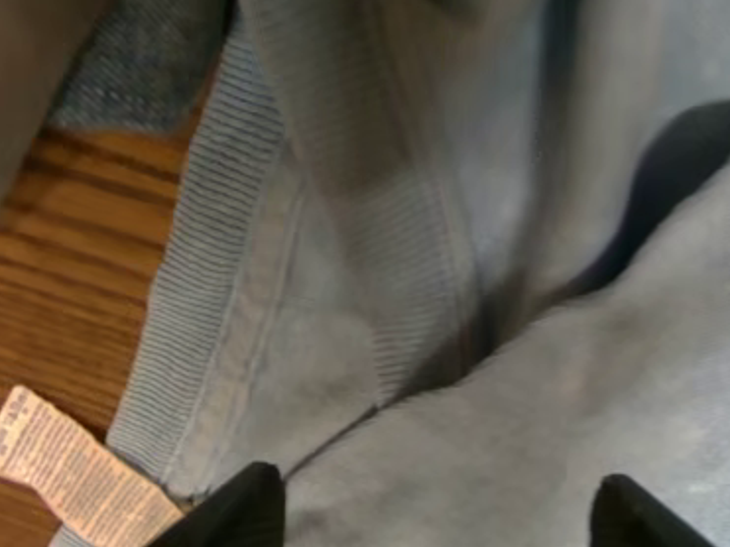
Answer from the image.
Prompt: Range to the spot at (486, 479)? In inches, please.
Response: Around 4.9 inches.

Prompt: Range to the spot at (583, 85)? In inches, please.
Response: Around 3.6 inches.

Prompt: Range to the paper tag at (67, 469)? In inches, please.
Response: Around 5.9 inches.

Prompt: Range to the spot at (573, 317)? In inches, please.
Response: Around 4.2 inches.

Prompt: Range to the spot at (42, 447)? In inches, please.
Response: Around 5.9 inches.

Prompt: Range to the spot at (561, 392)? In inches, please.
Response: Around 4.5 inches.

